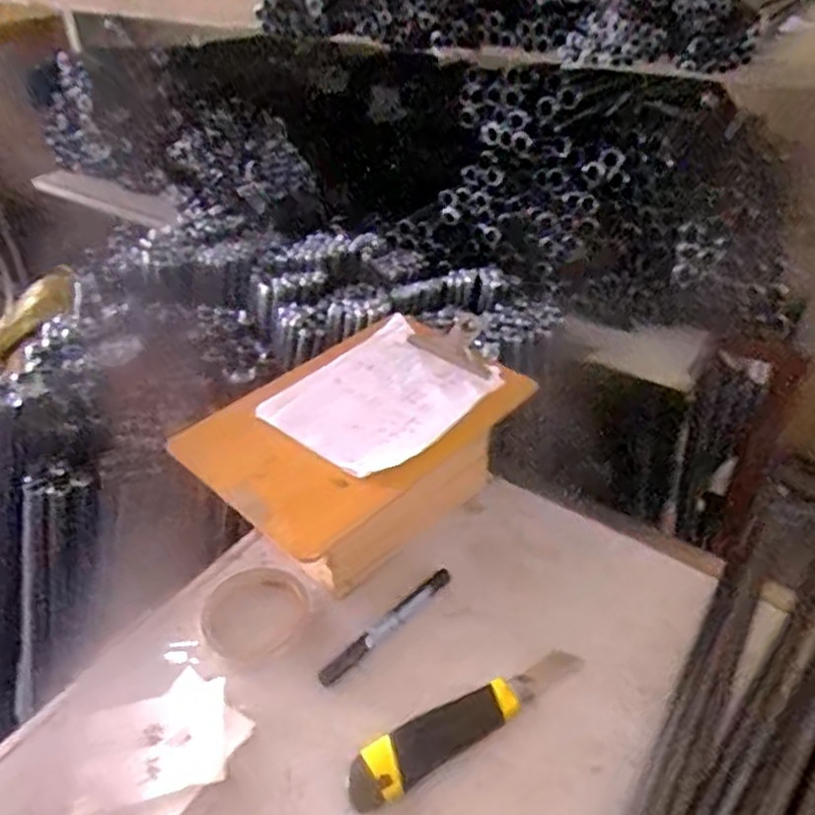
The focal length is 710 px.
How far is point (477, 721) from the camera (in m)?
0.527
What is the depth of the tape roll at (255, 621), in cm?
60.2
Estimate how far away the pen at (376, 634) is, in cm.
59.9
